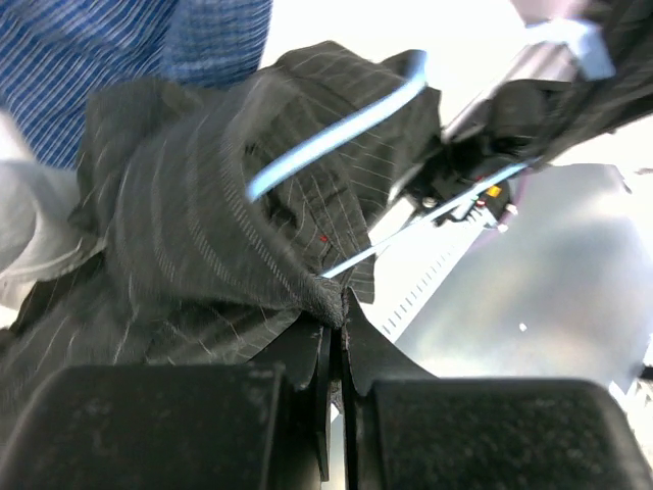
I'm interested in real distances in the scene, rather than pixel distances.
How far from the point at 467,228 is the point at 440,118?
5.66 inches

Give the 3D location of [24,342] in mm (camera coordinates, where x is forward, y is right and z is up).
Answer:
(258, -201, -63)

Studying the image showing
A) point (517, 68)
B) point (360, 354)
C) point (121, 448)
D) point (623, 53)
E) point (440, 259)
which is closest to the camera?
point (121, 448)

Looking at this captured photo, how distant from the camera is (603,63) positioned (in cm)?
16.7

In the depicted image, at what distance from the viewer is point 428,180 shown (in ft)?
1.615

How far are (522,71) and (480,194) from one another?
0.216m

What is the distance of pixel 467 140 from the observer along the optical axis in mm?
466

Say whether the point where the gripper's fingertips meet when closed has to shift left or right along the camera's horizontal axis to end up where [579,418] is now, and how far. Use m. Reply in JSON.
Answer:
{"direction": "right", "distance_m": 0.019}

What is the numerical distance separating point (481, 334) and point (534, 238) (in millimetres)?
168

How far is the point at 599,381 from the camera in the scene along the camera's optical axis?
596 millimetres

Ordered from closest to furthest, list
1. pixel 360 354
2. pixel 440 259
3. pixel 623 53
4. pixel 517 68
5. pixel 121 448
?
pixel 121 448
pixel 360 354
pixel 623 53
pixel 440 259
pixel 517 68

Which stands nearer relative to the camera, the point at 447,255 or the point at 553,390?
the point at 553,390

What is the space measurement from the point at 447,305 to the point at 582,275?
0.858ft

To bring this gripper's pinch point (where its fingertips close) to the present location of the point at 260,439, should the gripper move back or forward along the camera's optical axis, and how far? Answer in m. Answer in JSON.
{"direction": "back", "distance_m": 0.116}

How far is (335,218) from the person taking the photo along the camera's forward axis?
29.7 centimetres

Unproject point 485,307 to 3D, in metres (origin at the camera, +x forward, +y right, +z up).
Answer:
(0.521, 0.201, -0.081)

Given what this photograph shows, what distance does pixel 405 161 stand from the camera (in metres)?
0.472

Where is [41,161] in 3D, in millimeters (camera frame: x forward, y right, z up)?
(288, -212, 61)

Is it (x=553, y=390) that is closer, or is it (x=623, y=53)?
(x=553, y=390)

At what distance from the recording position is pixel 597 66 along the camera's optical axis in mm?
169

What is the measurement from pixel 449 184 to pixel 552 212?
0.667 feet

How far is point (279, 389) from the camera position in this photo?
3.8cm

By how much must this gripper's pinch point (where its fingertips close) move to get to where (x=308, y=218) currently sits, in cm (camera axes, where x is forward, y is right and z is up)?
(13.5, -1.7, 3.8)

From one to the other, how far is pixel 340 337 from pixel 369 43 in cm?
47.5

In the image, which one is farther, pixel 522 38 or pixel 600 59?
pixel 522 38

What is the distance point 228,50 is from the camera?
0.707ft

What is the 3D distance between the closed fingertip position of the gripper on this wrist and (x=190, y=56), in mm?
156
